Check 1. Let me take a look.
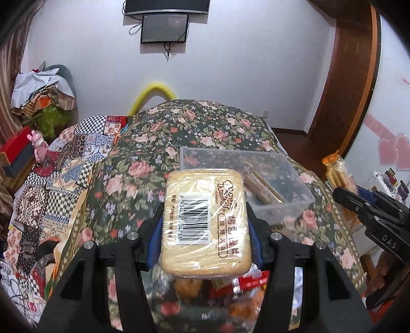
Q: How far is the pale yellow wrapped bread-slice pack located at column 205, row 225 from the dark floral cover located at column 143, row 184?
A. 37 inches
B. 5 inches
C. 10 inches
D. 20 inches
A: C
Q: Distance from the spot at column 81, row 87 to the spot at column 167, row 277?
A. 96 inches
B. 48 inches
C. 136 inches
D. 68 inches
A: D
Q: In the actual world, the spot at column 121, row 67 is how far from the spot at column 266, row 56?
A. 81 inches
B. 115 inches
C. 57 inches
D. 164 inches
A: C
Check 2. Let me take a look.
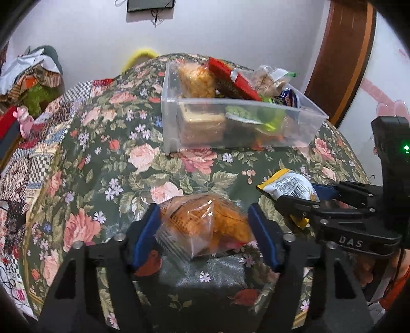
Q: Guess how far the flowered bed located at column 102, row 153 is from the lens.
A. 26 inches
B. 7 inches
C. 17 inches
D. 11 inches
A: B
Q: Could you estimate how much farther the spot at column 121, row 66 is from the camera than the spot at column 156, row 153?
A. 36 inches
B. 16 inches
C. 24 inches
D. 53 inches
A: A
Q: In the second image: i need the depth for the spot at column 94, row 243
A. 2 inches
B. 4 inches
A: B
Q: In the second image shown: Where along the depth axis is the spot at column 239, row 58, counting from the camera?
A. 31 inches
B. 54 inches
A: B
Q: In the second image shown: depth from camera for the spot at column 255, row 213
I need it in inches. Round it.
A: 4 inches
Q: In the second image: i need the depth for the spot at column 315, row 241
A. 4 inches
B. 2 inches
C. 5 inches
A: A
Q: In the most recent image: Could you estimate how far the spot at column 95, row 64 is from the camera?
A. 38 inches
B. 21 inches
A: A
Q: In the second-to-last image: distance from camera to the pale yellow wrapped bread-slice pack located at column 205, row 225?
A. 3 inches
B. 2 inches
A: A
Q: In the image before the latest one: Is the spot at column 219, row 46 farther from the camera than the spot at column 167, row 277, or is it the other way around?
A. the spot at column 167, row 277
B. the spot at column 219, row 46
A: B
